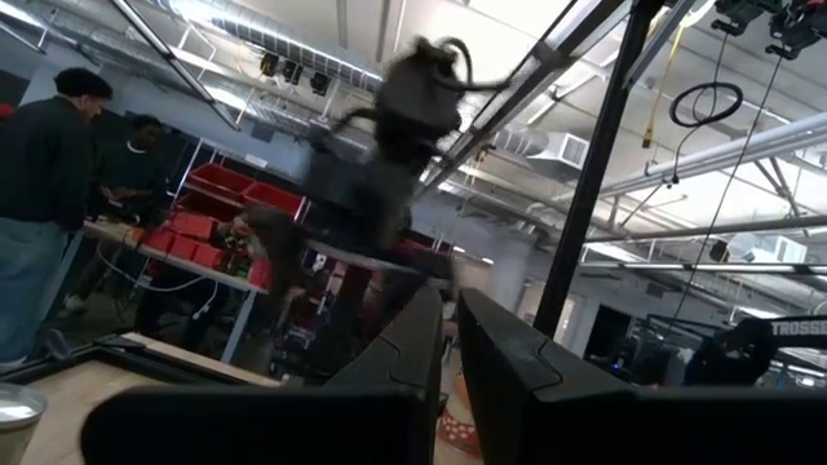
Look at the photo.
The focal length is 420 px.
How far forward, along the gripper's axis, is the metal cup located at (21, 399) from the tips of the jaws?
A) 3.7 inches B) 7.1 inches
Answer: B
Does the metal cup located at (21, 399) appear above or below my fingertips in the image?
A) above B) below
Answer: B
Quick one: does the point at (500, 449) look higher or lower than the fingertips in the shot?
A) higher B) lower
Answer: B
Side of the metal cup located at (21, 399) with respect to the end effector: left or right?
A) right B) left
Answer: B
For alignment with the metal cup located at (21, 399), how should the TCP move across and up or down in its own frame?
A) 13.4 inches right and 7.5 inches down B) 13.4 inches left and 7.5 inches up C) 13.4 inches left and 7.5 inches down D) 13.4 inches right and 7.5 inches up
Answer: C
